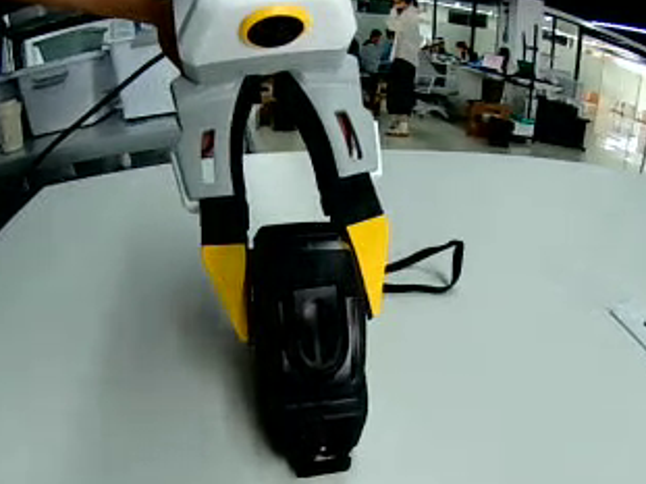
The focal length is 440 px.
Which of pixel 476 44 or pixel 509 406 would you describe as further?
pixel 476 44

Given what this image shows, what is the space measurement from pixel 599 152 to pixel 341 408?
5164 mm

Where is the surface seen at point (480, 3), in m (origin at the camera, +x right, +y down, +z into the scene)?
(2.216, -3.495, 5.325)

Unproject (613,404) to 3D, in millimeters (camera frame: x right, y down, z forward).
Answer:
(170, 84, 201)

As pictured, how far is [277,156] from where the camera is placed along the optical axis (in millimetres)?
620

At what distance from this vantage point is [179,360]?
0.23 metres

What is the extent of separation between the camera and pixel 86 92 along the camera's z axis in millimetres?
1128

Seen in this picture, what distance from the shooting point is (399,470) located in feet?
0.55

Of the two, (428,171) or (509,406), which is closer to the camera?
(509,406)

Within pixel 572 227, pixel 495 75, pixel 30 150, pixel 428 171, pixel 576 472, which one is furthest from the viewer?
pixel 495 75

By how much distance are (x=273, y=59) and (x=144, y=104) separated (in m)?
1.15

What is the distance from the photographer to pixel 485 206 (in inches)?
18.25

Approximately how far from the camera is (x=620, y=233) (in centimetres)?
43.8

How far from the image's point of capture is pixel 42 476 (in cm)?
15.1

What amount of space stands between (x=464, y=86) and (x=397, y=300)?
515.0 centimetres

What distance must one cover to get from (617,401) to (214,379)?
0.764ft

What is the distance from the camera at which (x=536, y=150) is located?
3851 millimetres

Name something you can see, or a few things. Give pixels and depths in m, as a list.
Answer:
- tape measure (312, 354): 0.160 m
